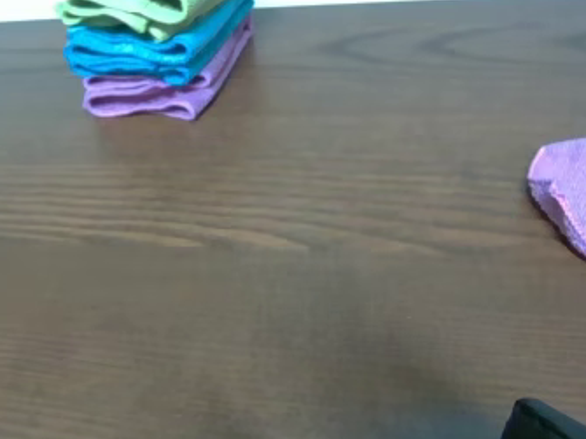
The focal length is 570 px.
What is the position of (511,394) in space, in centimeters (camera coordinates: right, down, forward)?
(9.4, 7.6, 25.6)

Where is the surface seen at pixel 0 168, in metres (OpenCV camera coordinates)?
(-0.217, -0.038, 0.402)

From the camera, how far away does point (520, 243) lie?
0.324 metres

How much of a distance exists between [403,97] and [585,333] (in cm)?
22.8

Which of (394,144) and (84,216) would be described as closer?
(84,216)

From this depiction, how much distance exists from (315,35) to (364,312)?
0.326 m

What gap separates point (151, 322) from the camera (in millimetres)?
292

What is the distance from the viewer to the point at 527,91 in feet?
1.441

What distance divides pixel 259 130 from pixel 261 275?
144mm

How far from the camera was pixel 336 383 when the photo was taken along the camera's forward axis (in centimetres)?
26.2

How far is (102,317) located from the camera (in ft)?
0.970

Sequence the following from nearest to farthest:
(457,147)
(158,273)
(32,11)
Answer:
(158,273) < (457,147) < (32,11)

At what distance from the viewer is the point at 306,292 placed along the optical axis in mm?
303

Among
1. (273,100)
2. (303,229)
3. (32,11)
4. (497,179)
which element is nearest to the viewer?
(303,229)

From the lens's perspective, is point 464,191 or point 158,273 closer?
point 158,273

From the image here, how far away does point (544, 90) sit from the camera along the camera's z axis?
440 mm

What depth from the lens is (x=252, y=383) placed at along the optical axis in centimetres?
26.3

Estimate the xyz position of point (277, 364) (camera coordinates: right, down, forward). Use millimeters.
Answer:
(-8, 69, 271)

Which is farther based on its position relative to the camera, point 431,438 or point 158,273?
point 158,273

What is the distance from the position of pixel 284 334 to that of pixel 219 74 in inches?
10.22

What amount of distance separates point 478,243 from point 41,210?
0.273 meters

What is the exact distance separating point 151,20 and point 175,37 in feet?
0.071

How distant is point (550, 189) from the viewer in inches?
12.80
